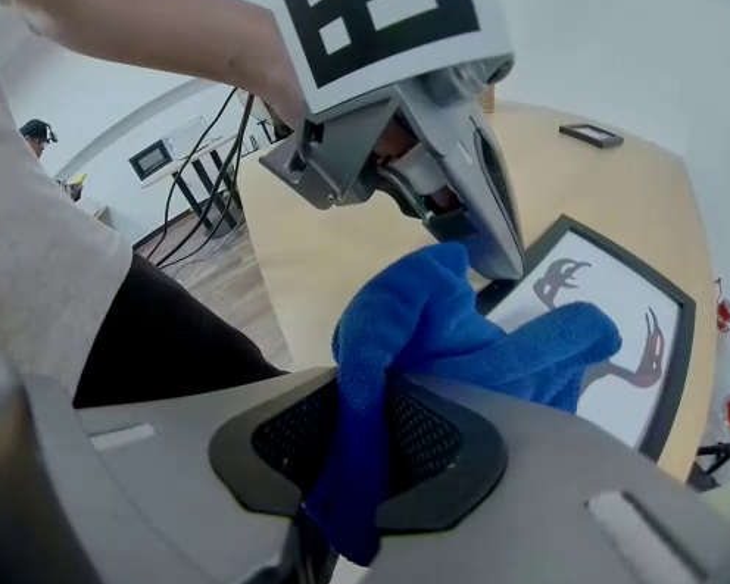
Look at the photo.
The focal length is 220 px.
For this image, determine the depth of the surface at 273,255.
~0.229 meters
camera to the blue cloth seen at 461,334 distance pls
~0.112 meters
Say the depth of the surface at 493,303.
~0.135 meters
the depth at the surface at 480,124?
~0.095 meters
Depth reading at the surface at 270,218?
~0.284 meters
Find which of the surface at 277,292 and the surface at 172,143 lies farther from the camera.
the surface at 172,143
